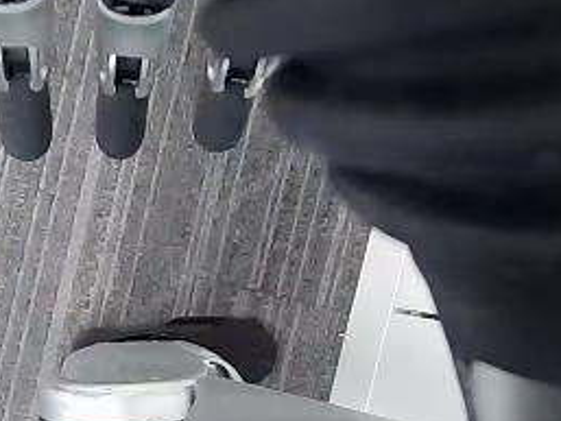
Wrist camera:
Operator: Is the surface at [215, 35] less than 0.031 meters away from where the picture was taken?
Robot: no
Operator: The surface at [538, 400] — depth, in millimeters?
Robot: 80 millimeters
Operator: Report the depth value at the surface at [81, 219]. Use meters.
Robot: 0.579 meters
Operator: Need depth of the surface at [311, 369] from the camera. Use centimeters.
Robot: 62.8 centimeters
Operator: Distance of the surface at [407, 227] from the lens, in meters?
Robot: 0.075 meters
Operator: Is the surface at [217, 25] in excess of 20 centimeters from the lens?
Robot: no
